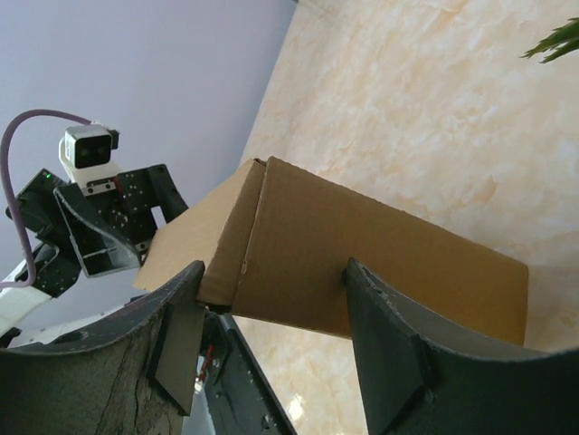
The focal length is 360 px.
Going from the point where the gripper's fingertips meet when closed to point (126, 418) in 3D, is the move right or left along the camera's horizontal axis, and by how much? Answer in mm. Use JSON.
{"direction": "left", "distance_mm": 26}

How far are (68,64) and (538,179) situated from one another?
2.858ft

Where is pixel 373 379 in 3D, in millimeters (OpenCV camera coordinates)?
(24, 45, 100)

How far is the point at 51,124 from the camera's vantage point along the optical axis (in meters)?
0.75

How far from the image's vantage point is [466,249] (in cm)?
18.8

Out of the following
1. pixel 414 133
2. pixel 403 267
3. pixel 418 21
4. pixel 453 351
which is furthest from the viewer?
pixel 418 21

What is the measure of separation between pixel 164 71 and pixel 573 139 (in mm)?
813

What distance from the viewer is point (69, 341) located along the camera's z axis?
0.231ft

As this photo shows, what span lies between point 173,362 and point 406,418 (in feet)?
0.19

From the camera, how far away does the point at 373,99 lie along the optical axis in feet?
1.39

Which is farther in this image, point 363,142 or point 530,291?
point 363,142

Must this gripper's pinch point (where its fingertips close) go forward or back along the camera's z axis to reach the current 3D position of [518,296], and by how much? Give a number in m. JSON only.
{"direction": "forward", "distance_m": 0.056}

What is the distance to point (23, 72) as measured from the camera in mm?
719

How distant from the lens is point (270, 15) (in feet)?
2.87

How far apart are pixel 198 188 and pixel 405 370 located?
0.86m

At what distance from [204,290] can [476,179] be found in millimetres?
228

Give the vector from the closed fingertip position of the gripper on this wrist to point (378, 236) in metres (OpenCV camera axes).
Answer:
(0.044, -0.013, 0.013)

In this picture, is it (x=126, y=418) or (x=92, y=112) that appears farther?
(x=92, y=112)

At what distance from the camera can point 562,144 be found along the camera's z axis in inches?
8.59

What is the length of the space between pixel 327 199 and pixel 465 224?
0.523 feet

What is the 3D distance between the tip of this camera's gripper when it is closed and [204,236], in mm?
37

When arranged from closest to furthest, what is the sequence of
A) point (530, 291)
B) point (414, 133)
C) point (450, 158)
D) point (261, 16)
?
point (530, 291) → point (450, 158) → point (414, 133) → point (261, 16)

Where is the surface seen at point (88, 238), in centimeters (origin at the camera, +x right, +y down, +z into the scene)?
(-21.0, 1.9, 36.7)

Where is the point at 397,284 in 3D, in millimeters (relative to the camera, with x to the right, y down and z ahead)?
(50, 29, 163)

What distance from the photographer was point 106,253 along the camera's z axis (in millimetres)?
367

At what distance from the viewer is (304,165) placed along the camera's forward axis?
537 mm
